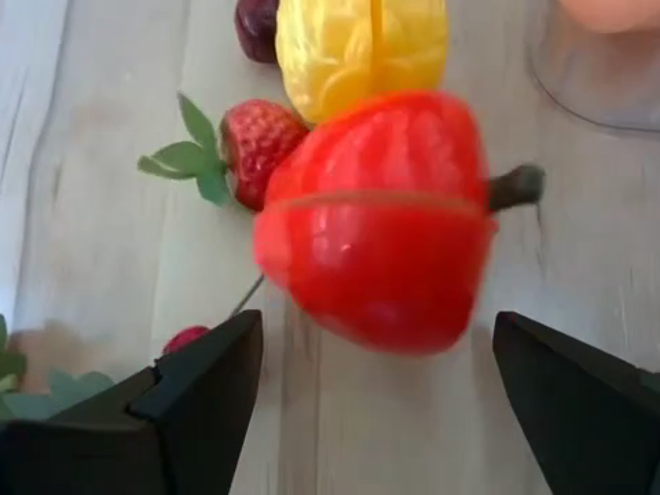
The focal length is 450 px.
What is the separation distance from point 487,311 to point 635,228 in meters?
0.048

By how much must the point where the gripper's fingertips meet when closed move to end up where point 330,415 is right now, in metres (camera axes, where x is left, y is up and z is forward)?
(0.012, -0.027, 0.016)

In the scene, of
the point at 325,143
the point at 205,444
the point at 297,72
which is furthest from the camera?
the point at 297,72

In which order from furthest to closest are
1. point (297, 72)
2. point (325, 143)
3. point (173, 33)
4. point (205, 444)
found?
point (173, 33) > point (297, 72) > point (325, 143) > point (205, 444)

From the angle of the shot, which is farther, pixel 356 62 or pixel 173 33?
pixel 173 33

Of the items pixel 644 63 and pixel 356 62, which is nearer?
pixel 356 62

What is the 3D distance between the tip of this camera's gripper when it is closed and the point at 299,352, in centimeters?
3.3

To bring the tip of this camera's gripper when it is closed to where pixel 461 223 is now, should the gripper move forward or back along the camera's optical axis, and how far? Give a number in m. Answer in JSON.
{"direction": "back", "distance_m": 0.025}

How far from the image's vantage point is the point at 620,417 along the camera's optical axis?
6.5cm

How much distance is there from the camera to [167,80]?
0.166 m

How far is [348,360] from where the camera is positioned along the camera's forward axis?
128mm

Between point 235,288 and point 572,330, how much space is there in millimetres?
98

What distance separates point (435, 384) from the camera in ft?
0.400

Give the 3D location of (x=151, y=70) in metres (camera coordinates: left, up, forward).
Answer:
(0.067, 0.067, 0.169)

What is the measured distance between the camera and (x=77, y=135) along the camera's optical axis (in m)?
0.168

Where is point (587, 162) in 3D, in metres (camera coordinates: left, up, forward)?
(-0.077, 0.025, 0.130)

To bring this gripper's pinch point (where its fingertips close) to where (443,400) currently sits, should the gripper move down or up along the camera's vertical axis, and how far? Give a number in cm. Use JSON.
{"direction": "down", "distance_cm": 2.2}

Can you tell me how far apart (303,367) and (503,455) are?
0.059 meters

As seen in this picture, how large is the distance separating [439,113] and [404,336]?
0.045 metres

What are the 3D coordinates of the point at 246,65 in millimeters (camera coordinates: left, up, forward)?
(30, 66, 161)

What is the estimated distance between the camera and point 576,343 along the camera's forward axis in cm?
8.5

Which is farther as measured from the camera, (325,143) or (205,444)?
(325,143)

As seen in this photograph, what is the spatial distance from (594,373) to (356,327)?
0.043 metres

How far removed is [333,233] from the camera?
85mm

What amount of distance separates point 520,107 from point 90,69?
0.160 metres

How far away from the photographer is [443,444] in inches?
4.63

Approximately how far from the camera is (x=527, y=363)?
89 mm
